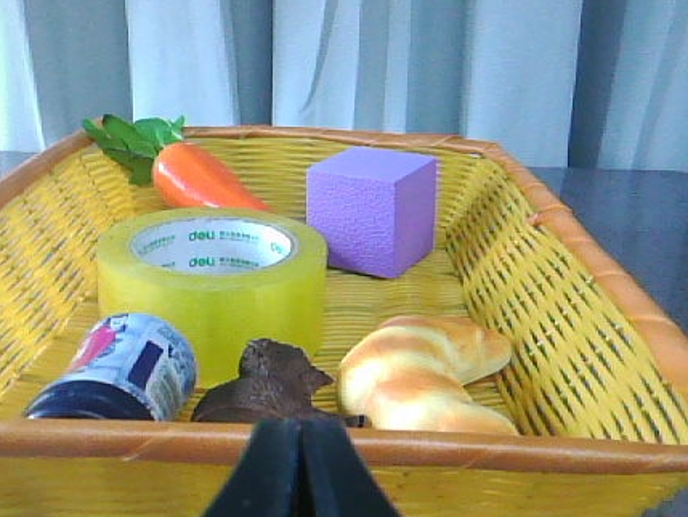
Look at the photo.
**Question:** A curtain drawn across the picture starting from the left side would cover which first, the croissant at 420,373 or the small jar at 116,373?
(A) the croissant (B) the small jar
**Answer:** (B) the small jar

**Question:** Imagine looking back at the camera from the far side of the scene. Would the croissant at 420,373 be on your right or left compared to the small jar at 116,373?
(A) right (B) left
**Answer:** (B) left

